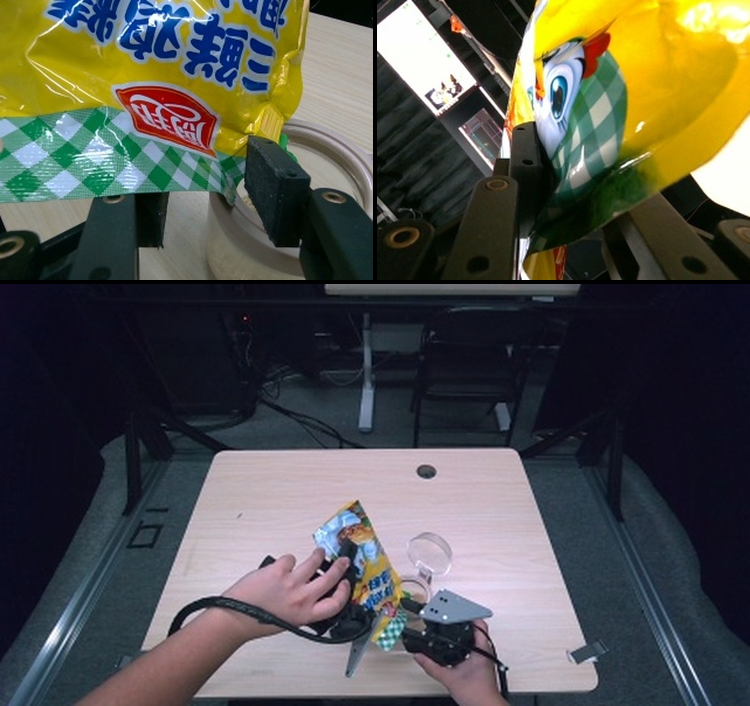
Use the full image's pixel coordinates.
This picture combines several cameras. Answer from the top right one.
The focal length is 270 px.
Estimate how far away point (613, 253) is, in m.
0.079
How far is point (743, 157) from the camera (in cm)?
37.9
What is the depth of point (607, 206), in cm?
6.8
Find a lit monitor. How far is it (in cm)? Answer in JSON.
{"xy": [421, 56], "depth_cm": 205.1}
